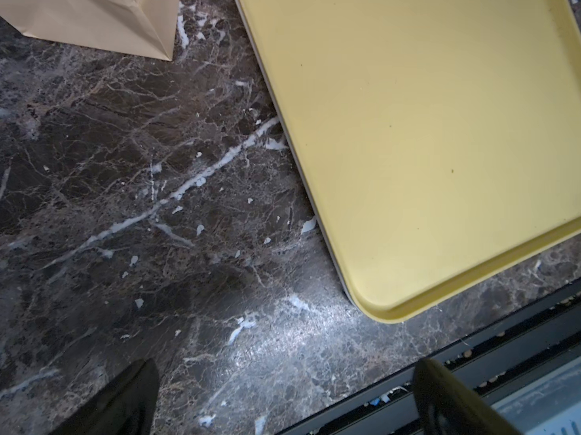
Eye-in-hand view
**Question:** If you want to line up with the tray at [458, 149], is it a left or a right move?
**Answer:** right

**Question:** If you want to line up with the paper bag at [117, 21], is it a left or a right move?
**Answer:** left

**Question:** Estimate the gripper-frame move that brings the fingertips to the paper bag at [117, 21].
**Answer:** 114 millimetres to the left, then 121 millimetres up, then 156 millimetres forward

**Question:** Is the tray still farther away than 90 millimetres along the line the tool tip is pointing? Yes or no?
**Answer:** yes

